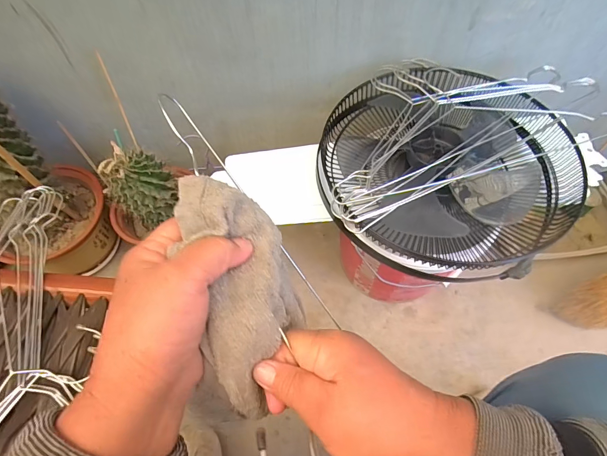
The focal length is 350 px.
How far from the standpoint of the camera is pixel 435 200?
462 mm

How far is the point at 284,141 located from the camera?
73.6 cm

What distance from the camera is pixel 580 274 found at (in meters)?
0.74

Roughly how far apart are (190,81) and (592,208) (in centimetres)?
93.1

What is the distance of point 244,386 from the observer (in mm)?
228

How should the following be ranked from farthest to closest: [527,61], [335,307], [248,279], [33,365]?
[335,307] → [527,61] → [33,365] → [248,279]

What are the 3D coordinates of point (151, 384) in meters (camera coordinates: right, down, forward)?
(-0.076, 0.078, 0.177)

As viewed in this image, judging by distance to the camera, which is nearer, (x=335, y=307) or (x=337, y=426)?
(x=337, y=426)

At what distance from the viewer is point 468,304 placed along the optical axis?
0.75 m

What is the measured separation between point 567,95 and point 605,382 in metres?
0.43

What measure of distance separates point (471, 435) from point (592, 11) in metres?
0.65

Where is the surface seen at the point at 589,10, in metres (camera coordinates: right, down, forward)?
(0.430, -0.328, 0.527)

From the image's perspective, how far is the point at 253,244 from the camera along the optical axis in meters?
0.24

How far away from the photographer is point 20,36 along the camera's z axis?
0.53m

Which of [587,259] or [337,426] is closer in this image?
[337,426]

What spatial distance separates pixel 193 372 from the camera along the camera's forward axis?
0.675ft

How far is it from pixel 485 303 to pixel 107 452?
29.80 inches

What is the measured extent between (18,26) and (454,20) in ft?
2.11

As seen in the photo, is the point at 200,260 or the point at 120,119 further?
the point at 120,119

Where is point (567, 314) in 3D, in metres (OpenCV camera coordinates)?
(0.524, 0.172, 0.699)

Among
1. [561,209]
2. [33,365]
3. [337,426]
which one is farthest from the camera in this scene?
[561,209]

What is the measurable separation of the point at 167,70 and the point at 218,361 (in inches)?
21.09

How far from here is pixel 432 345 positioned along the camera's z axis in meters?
0.70
